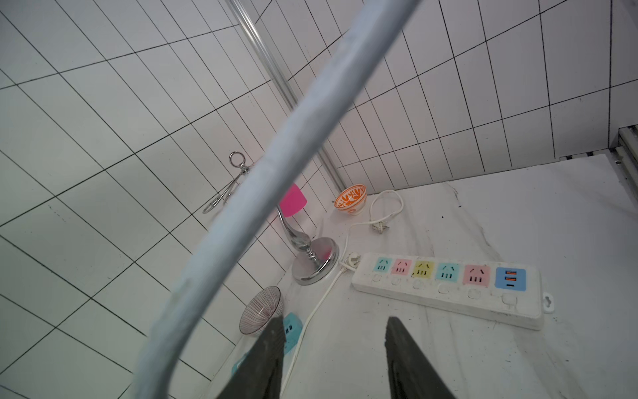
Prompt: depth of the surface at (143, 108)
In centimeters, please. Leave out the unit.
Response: 48.2

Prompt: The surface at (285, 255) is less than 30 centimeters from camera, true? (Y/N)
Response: N

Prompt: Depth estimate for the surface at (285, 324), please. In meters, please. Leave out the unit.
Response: 0.467

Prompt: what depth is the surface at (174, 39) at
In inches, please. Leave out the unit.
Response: 21.3

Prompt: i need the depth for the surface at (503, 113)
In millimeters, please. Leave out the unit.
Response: 509

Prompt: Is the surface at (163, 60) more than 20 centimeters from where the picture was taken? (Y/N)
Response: Y

